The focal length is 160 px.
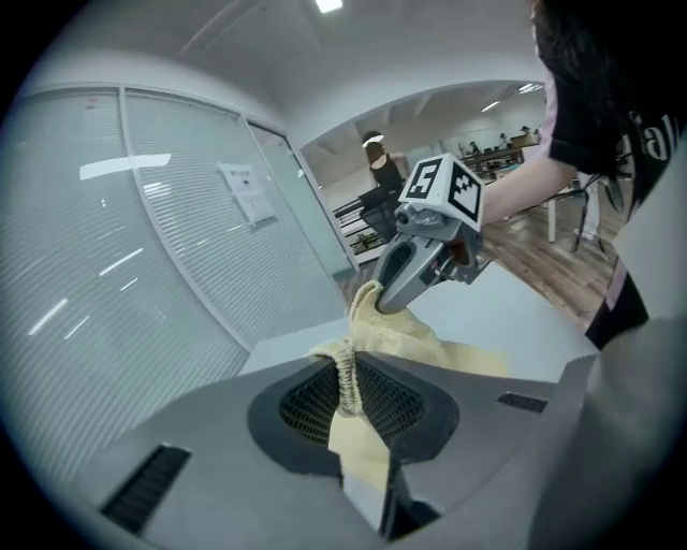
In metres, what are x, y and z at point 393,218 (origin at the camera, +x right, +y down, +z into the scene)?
(0.478, -0.544, 1.497)

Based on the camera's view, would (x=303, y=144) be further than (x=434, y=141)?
No

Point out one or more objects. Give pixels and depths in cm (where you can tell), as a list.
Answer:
- gathered elastic waistband [347,378]: 9.2 cm
- person [378,172]

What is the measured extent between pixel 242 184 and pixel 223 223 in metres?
0.39

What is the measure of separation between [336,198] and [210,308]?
359.7 cm

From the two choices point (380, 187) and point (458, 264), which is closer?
point (458, 264)

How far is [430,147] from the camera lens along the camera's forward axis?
3085 millimetres

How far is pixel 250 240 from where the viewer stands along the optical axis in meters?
0.90

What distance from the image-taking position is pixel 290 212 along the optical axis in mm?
1413

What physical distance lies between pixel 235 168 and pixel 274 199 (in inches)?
15.70

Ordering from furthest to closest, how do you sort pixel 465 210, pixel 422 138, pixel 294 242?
pixel 422 138 → pixel 294 242 → pixel 465 210

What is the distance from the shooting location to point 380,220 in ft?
4.92

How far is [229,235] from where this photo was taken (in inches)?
30.15

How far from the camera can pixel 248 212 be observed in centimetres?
93.4

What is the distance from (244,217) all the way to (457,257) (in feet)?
3.63

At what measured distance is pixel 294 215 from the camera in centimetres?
148.4

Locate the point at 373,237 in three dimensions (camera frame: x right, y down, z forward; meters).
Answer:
(0.544, -0.690, 2.997)

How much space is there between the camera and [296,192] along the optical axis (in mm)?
1709
